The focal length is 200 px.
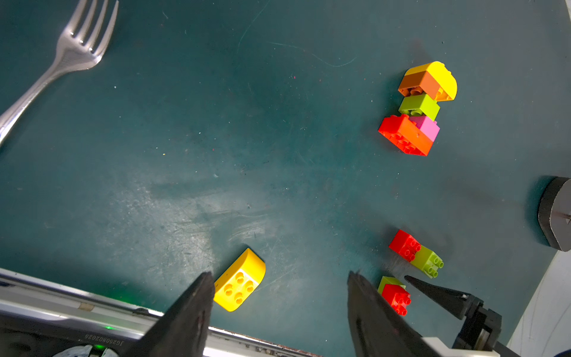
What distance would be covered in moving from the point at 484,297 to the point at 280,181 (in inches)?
20.89

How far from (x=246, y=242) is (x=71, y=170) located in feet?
0.553

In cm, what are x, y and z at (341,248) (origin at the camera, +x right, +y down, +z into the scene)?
(8.1, 9.8, 27.7)

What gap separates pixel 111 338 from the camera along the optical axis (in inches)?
7.61

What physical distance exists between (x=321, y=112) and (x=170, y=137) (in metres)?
0.163

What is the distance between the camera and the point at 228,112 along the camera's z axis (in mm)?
202

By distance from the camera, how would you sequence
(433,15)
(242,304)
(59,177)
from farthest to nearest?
(433,15)
(242,304)
(59,177)

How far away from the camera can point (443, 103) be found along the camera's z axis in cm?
29.6

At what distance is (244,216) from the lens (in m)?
0.225

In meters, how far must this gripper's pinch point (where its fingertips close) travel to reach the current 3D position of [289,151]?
0.153

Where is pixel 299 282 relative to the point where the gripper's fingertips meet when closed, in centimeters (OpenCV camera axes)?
(2.2, 8.4, 16.8)

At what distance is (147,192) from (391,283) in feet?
1.113

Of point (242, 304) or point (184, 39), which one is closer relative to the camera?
point (184, 39)

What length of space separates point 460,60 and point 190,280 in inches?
17.92

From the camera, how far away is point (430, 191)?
0.317 meters

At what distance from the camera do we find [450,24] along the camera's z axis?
10.84 inches

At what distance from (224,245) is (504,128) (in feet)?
1.647

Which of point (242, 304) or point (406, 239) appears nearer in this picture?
point (242, 304)

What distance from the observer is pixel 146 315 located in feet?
0.693

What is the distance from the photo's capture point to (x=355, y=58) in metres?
0.238

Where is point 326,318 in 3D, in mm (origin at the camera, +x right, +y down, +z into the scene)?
(63, 197, 289)

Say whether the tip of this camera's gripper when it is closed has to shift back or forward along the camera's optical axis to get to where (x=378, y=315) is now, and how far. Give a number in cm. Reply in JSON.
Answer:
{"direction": "back", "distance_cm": 2.7}

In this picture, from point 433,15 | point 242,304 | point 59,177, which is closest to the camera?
point 59,177

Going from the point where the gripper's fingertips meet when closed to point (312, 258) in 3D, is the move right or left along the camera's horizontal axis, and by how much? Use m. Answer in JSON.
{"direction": "right", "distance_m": 0.039}

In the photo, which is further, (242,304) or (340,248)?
(340,248)

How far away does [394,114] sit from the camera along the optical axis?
0.270m

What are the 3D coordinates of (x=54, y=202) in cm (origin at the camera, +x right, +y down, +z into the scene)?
(-19.3, 2.3, 16.8)
